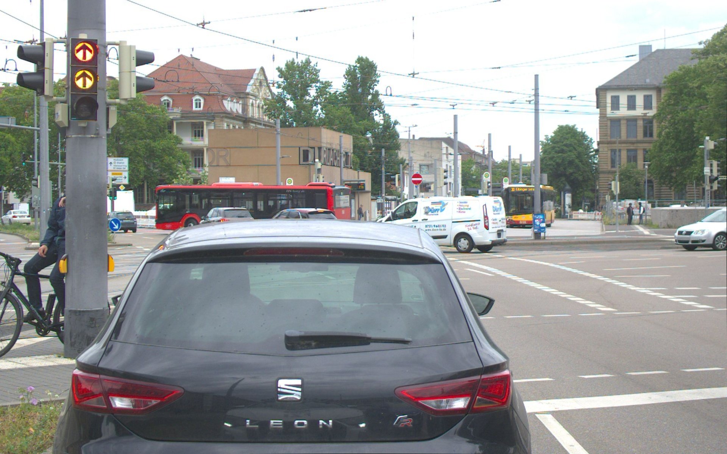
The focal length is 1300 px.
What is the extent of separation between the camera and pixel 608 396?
10917mm

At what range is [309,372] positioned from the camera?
14.0 feet

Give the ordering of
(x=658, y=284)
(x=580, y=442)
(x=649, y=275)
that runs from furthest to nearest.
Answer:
1. (x=649, y=275)
2. (x=658, y=284)
3. (x=580, y=442)

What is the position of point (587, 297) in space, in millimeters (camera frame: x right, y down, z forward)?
(3999, 1323, 22923)

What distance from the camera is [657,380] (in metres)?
12.0

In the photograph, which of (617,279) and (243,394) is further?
(617,279)

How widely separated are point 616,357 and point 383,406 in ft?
33.2

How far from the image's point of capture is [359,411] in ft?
13.7

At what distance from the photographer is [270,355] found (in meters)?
4.33

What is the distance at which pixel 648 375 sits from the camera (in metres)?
12.2

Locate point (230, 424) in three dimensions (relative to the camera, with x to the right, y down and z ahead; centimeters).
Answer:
(-42, 64, 416)

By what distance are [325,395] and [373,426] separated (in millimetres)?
189

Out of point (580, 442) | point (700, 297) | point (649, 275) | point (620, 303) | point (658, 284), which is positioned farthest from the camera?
point (649, 275)

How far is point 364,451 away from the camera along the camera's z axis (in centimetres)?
422

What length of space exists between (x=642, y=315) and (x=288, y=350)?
16.1 meters

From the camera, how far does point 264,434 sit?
13.7 feet

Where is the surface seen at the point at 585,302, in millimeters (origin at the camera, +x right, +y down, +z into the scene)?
(3835, 1363, 22113)

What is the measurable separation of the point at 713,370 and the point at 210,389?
9474 millimetres

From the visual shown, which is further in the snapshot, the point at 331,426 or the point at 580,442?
the point at 580,442

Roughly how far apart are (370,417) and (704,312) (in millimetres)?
17080

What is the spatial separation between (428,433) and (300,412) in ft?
1.47

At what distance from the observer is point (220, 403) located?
4136mm

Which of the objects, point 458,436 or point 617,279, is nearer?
point 458,436
